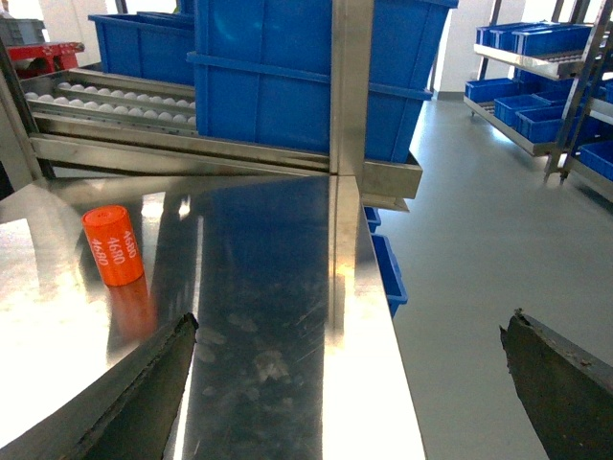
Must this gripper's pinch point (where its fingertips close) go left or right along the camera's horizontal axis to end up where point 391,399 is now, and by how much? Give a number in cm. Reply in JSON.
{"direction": "right", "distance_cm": 5.7}

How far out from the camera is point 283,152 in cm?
77.9

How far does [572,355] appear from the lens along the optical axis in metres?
0.077

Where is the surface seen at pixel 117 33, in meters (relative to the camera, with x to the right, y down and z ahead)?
(-0.570, -0.601, 1.114)

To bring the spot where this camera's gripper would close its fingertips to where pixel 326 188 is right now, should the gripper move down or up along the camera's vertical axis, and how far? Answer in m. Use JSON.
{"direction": "up", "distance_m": 0.114}

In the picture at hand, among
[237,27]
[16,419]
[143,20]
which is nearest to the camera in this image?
[16,419]

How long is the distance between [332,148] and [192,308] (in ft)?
1.397

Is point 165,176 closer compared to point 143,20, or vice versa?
point 165,176

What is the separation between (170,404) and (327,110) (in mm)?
748

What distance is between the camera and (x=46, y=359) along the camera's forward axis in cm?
35.2

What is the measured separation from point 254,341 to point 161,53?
1.095 metres

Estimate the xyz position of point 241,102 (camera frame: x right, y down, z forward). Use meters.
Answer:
(-0.143, -0.276, 0.775)

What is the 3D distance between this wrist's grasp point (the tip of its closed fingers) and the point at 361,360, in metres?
0.272

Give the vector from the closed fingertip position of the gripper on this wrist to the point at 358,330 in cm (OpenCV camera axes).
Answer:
(3.8, 7.1, 28.8)

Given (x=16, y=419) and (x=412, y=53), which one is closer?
(x=16, y=419)

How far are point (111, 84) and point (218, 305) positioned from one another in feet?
3.306

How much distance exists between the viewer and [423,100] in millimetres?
748

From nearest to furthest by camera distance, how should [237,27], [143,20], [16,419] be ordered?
[16,419]
[237,27]
[143,20]

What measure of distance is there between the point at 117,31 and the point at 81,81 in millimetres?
181

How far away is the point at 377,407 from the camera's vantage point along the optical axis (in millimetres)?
313

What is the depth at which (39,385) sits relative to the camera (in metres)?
0.328

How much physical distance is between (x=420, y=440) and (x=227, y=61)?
2.300 feet

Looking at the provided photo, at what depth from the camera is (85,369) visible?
344 millimetres

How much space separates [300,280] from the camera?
1.516ft

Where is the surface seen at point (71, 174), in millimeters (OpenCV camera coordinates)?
(-495, -130, 783)

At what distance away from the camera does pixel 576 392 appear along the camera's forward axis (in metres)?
0.073
